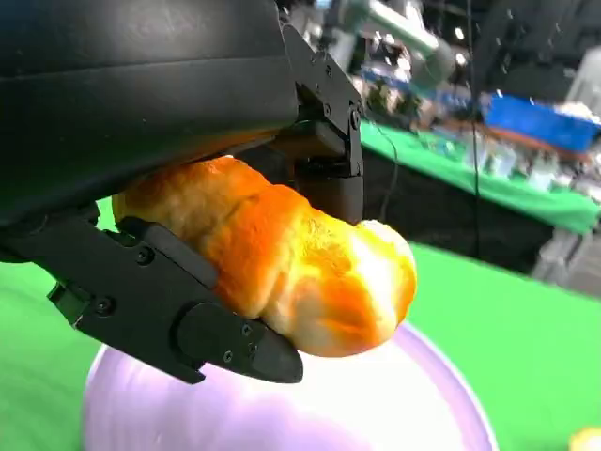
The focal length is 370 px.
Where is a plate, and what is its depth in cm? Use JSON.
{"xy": [413, 403], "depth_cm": 21.0}
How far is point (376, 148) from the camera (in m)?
0.832
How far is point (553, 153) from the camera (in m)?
0.856
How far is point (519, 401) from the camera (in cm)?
25.1
